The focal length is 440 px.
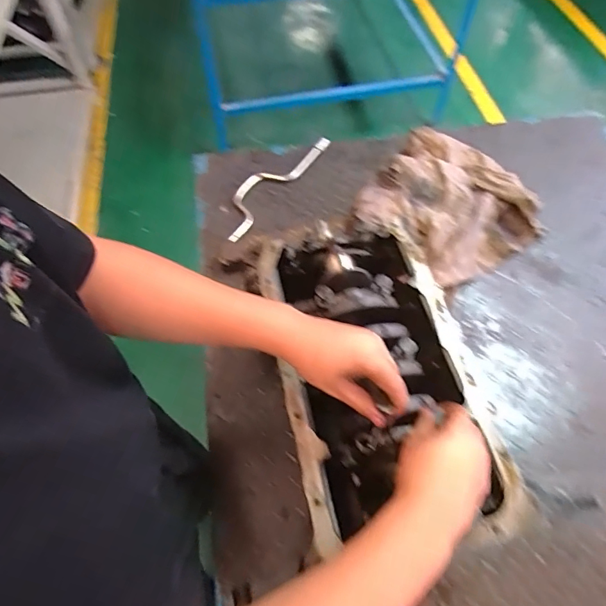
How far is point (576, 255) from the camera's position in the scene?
1010 millimetres

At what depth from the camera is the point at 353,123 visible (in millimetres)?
2211

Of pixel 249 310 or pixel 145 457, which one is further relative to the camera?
pixel 249 310

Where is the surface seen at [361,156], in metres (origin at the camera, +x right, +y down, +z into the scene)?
(0.146, -0.368, 1.112)

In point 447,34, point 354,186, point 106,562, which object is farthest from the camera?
point 447,34

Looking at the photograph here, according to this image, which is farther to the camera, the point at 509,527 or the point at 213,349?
the point at 213,349

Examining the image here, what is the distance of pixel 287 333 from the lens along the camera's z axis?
0.434m

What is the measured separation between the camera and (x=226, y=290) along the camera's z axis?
45.1cm

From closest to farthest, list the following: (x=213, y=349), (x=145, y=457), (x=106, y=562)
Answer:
(x=106, y=562) → (x=145, y=457) → (x=213, y=349)

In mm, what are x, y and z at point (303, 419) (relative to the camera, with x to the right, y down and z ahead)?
(0, 133, 506)

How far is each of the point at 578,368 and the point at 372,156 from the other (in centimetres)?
65.6

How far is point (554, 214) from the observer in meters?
1.070

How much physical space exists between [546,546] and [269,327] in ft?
1.922

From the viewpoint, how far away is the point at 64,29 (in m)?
2.118

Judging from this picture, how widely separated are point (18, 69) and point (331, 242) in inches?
92.85

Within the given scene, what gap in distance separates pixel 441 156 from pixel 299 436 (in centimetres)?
81.1

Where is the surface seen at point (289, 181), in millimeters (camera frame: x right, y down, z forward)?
(-33, -291, 1065)

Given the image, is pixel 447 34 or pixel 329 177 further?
pixel 447 34

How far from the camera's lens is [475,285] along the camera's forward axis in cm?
92.4

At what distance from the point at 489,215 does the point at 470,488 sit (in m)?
0.749

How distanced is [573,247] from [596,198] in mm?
135

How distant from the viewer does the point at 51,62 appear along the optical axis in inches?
86.08

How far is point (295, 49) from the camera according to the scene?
2.463 meters
